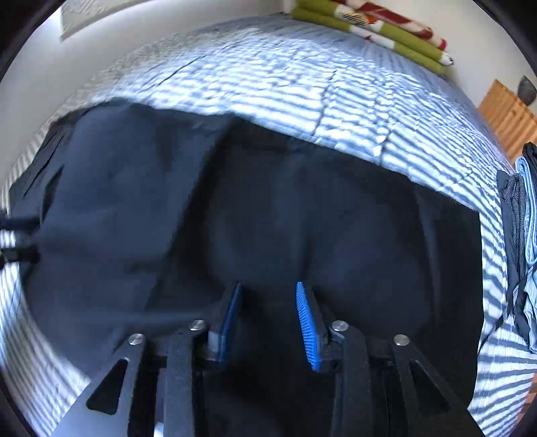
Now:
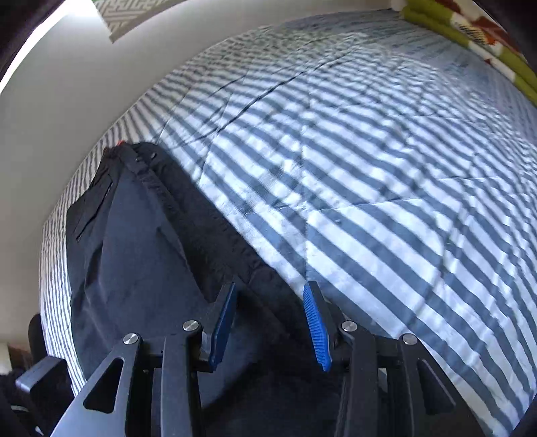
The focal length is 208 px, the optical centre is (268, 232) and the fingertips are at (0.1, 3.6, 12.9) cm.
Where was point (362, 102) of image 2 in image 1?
[255, 58]
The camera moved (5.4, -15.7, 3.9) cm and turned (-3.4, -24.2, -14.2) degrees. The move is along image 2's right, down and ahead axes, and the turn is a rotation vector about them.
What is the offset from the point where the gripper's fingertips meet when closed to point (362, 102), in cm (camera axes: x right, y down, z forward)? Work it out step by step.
Same point in image 1: (255, 58)
Lens distortion: too large to triangulate
Depth by eye ≈ 19.0 cm
Right of the camera ≈ 11.0 cm
Down from the camera ≈ -15.2 cm
From the fingertips = (right, down, depth) - fingertips = (11.0, -15.2, 19.0) - (0.1, 3.6, 12.9) = (10.9, -18.8, 6.1) cm
Would the fingertips close on that exact spot? no
